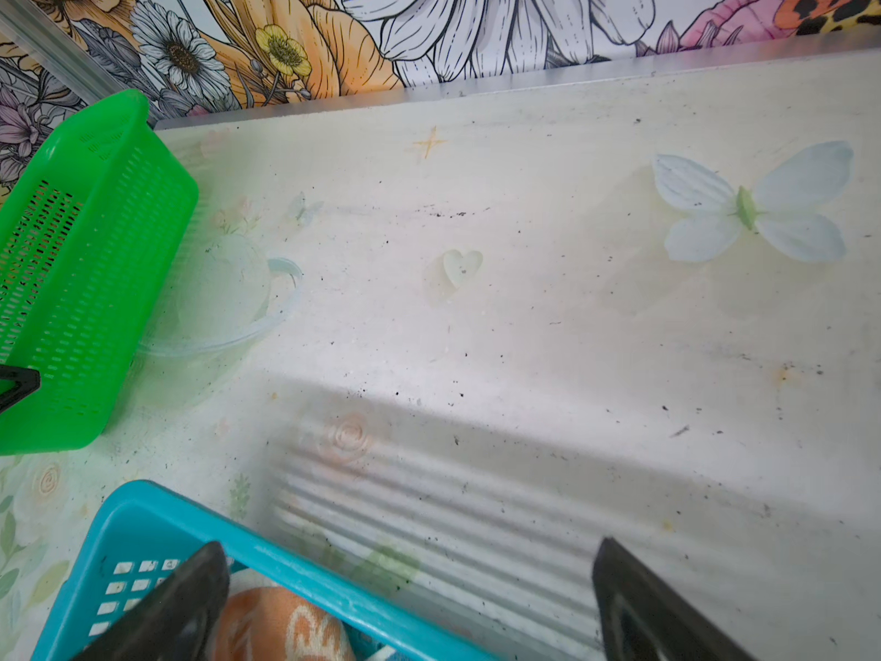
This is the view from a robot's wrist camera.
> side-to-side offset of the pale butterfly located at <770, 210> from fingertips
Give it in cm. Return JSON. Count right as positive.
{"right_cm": 23.1}
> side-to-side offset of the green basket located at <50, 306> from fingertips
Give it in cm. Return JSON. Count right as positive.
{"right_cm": -31.3}
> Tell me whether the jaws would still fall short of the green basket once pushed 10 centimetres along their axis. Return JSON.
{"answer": true}
